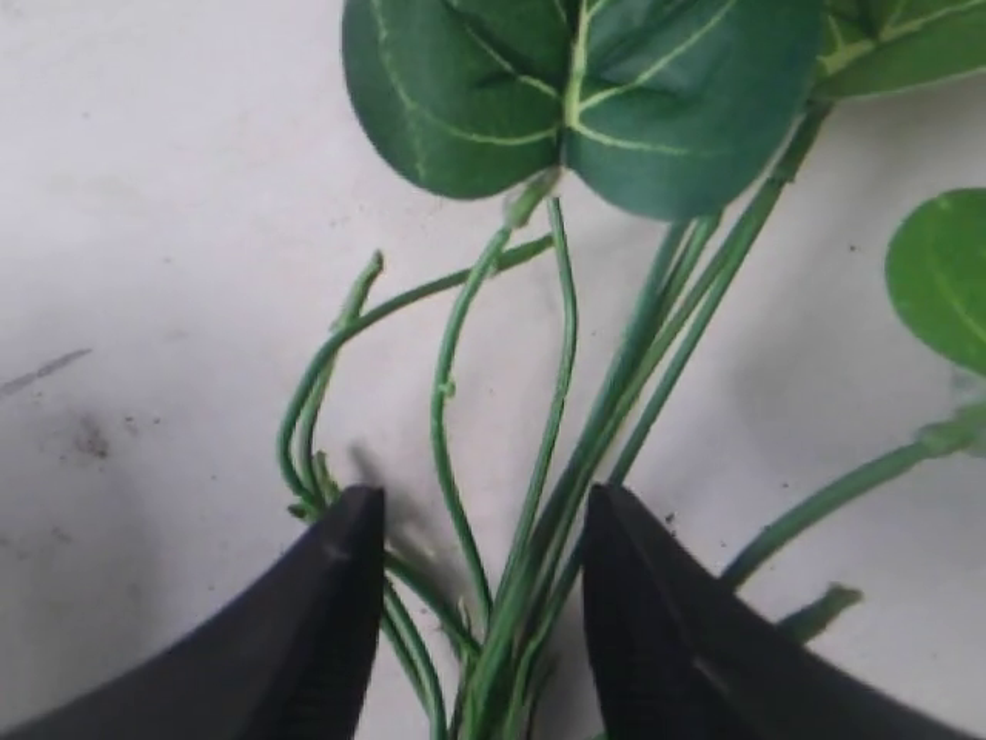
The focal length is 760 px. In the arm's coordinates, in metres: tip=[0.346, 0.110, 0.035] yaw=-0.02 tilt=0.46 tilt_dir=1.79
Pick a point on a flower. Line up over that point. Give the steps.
Flower: at (543, 464)
Going straight down, the gripper lands at: (511, 499)
Offset right in the picture ≈ 0.007 m
Offset up in the picture ≈ 0.008 m
Picture right, in the arm's axes = (cos(yaw), sin(yaw)) = (cos(-0.02), sin(-0.02)) = (1.000, -0.020)
Picture up, in the arm's axes = (-sin(yaw), cos(yaw)) = (0.020, 1.000)
Move = offset right × picture right + offset up × picture up = 0.007 × (1.000, -0.020) + 0.008 × (0.020, 1.000) = (0.007, 0.008) m
New position = tip + move = (0.346, 0.110) + (0.007, 0.008) = (0.353, 0.118) m
Distance to move = √(0.007² + 0.008²) = 0.011 m
Lined up already (within 0.02 m)? 0.011 < 0.02, so yes
